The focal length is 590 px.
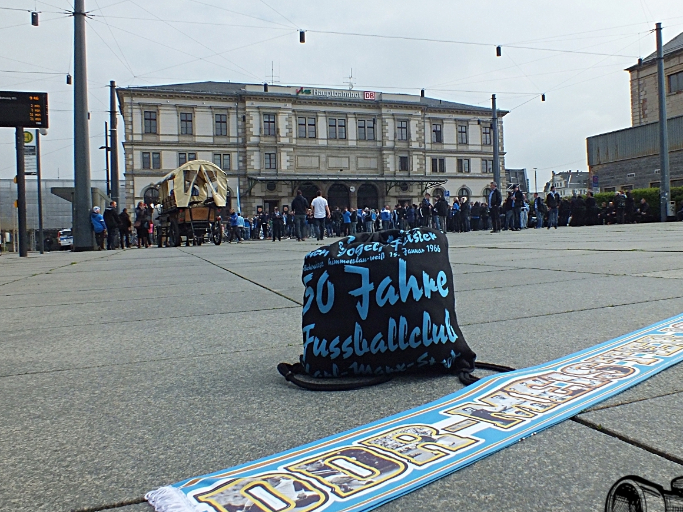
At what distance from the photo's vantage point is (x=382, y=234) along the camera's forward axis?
238 cm

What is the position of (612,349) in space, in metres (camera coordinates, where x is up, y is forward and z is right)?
(-0.40, 2.47, 1.15)

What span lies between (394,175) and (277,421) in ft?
185

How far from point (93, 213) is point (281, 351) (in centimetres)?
1773

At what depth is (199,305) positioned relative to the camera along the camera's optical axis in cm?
468

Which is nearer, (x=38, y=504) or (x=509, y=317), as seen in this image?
(x=38, y=504)

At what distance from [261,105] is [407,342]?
54814 millimetres

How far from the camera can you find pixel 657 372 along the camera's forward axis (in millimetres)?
2096

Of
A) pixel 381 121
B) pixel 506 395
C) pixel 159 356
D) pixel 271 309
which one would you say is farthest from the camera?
pixel 381 121

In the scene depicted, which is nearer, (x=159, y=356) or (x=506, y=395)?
(x=506, y=395)

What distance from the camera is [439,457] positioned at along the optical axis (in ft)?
4.75

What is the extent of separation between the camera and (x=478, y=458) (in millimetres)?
1434

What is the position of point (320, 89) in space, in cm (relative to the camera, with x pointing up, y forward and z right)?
(1636, 5741, -203)

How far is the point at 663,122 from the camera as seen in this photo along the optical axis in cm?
2152

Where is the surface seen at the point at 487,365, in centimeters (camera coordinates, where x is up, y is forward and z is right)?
(-43, 229, 57)

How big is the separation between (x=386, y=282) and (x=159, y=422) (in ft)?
3.02

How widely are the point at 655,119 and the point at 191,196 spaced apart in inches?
1586

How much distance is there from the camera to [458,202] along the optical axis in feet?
107

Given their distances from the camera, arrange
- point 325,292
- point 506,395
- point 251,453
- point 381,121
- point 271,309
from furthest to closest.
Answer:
point 381,121 > point 271,309 > point 325,292 > point 506,395 > point 251,453

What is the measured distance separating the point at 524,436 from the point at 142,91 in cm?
5544

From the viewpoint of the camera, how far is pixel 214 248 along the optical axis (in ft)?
58.3

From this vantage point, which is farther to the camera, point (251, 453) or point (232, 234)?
point (232, 234)

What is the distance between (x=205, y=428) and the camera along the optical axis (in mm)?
1790
